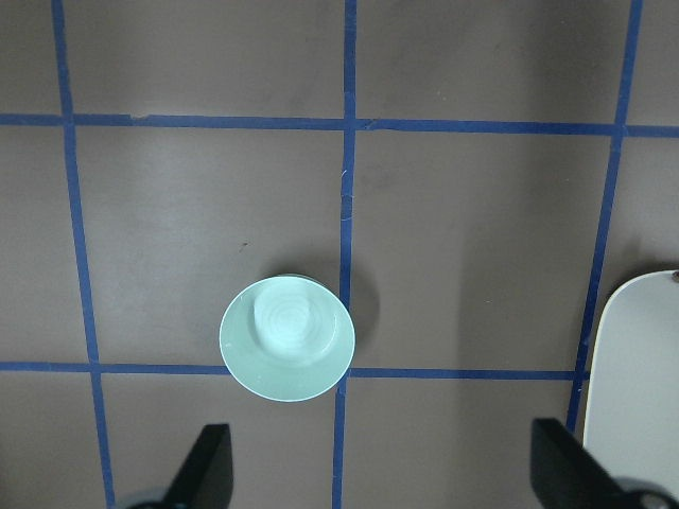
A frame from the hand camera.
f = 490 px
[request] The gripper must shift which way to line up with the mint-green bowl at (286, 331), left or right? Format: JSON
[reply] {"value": "left"}
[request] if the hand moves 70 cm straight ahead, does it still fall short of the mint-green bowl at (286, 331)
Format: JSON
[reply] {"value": false}
